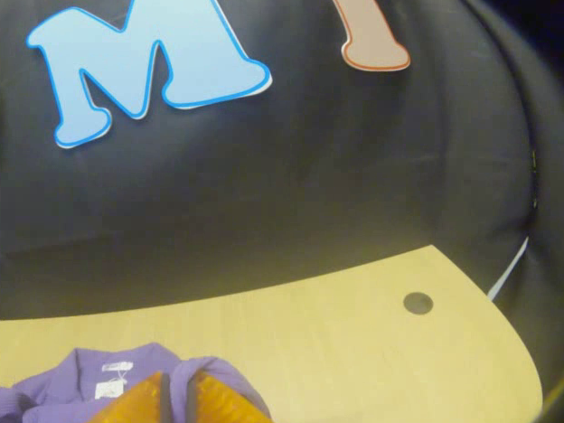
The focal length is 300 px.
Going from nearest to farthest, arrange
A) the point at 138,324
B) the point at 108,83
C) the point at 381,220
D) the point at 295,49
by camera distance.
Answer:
1. the point at 108,83
2. the point at 295,49
3. the point at 138,324
4. the point at 381,220

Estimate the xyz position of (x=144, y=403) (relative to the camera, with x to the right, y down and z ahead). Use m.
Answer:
(-0.048, 0.088, 0.083)

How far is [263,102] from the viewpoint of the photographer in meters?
0.387

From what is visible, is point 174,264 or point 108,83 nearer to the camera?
point 108,83

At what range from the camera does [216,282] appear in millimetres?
487

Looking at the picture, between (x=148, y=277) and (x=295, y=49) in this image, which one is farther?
(x=148, y=277)

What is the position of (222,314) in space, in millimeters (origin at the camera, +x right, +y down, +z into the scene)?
(-90, 193, 443)

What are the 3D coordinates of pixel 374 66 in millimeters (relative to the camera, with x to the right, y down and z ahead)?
(176, -263, 404)

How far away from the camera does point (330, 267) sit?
0.531 meters

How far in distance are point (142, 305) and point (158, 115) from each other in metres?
0.390

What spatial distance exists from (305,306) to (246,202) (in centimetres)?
21.3

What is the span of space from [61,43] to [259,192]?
418mm

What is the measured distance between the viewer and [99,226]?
0.401 metres

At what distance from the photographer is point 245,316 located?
0.437m

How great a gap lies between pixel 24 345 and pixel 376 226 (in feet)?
2.357

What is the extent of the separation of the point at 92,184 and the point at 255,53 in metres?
0.334

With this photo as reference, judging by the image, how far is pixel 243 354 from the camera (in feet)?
1.189

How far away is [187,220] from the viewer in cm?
42.9

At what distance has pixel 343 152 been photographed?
44.9 cm

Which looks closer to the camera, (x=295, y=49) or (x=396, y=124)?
(x=295, y=49)

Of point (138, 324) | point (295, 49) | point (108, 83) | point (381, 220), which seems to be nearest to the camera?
point (108, 83)

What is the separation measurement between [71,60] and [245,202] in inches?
14.74

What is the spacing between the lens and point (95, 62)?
30.8 centimetres
